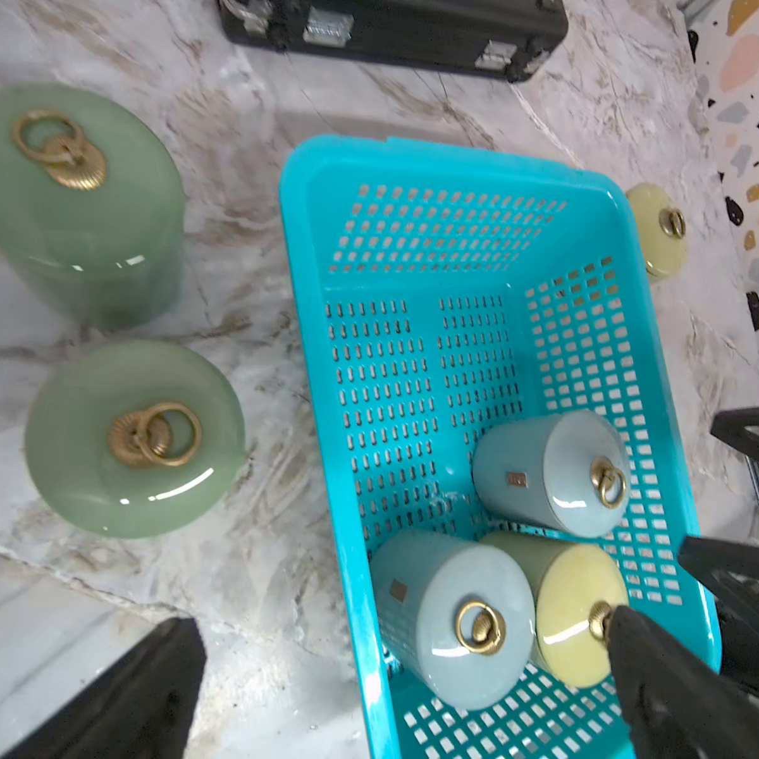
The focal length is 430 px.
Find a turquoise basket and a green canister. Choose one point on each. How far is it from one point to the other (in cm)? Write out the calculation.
Turquoise basket: pixel (474, 302), depth: about 36.9 cm
Green canister: pixel (65, 178), depth: about 16.8 cm
Offset across the image: about 19.3 cm
Depth offset = 36.9 - 16.8 = 20.1 cm
Straight-line distance = sqrt(offset across the image^2 + depth offset^2) = sqrt(19.3^2 + 20.1^2) = 27.9 cm
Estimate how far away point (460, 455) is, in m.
0.343
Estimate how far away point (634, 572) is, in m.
0.331
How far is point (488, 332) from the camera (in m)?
0.371
